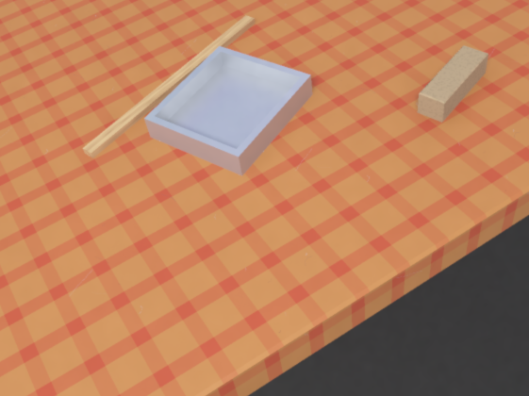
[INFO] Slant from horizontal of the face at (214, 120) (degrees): 0
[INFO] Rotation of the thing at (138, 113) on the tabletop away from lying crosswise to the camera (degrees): 51
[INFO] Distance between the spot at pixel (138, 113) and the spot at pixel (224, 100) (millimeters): 62
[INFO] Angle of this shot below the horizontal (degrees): 49
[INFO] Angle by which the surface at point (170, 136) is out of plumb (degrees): 0
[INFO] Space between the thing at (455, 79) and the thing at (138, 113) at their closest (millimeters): 159
